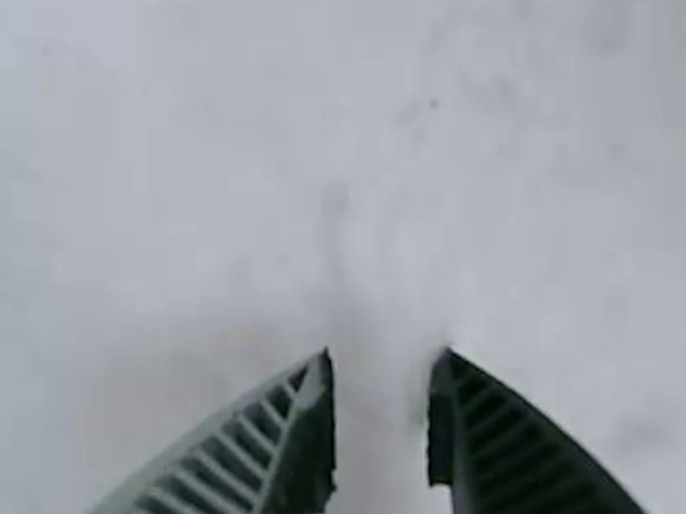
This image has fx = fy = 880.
- I want to know how far the surface at (142, 68) is from the camera. Answer in a sentence.
- From the viewpoint of this photo, the surface at (142, 68) is 17.0 centimeters away.
- depth of the surface at (140, 86)
Tell me briefly.
- The depth at the surface at (140, 86) is 17.0 centimeters.
- how far away is the surface at (311, 286) from the camera in this shot
Answer in a sentence.
- The surface at (311, 286) lies at roughly 16.4 centimeters from the camera.
- Work out how far the surface at (681, 224) is from the camera's viewpoint. Answer in a sentence.
- The surface at (681, 224) appears at a camera distance of 15.4 centimeters.
